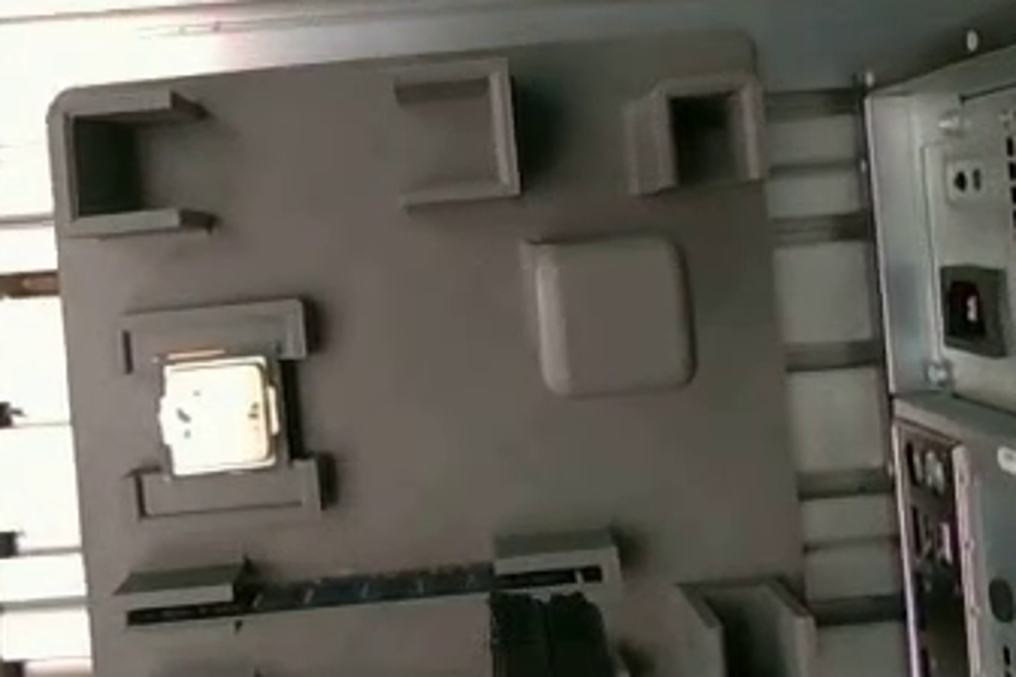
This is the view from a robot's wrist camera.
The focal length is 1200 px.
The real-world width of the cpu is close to 3.6 centimeters.
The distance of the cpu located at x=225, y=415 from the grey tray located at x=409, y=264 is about 7.1 centimeters.
